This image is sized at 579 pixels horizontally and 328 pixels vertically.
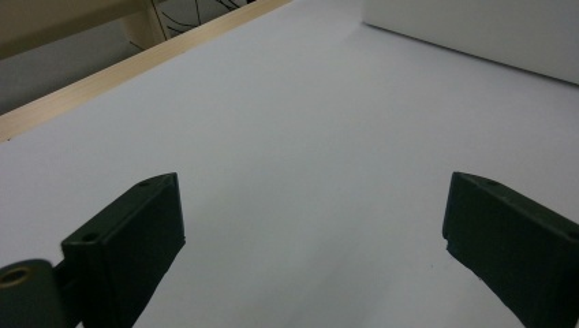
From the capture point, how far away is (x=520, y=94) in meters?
0.275

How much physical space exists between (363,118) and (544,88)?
0.574 ft

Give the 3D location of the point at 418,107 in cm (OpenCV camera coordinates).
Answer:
(12.0, -5.3, 27.6)

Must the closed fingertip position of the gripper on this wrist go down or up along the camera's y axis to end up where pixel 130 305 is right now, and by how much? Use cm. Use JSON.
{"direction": "down", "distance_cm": 2.5}

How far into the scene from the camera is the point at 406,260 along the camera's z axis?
0.179 m

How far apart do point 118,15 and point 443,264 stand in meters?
1.699

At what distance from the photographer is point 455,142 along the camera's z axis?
24.1 centimetres

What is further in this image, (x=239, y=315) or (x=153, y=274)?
(x=239, y=315)

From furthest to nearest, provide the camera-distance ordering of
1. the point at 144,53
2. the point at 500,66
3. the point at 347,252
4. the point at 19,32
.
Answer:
the point at 19,32, the point at 144,53, the point at 500,66, the point at 347,252

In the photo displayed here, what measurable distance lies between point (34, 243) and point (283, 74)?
0.260 metres

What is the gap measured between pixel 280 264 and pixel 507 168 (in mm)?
182

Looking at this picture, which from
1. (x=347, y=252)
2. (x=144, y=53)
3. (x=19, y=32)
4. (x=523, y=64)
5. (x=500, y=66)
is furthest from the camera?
(x=19, y=32)

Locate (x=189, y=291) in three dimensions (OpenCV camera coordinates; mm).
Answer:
(-59, 75, 174)

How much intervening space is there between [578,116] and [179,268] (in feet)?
1.101

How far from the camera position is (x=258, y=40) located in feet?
1.270

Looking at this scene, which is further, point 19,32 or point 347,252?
point 19,32

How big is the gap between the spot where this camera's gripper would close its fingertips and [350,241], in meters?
0.092

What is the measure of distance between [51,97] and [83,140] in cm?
14.5

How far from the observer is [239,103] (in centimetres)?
29.7

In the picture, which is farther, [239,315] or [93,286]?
[239,315]

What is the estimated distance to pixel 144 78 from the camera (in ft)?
1.112

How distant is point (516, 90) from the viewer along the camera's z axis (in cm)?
27.9

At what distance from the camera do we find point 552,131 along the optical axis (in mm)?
240

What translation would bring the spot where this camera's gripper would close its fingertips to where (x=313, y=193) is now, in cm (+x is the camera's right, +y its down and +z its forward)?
(0.8, 1.4, 10.4)

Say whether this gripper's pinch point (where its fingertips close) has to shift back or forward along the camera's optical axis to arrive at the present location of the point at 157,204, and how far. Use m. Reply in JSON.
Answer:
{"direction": "back", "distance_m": 0.034}

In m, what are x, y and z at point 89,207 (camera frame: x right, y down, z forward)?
(-0.150, 0.032, 0.220)

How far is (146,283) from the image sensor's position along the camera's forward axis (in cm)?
7.4
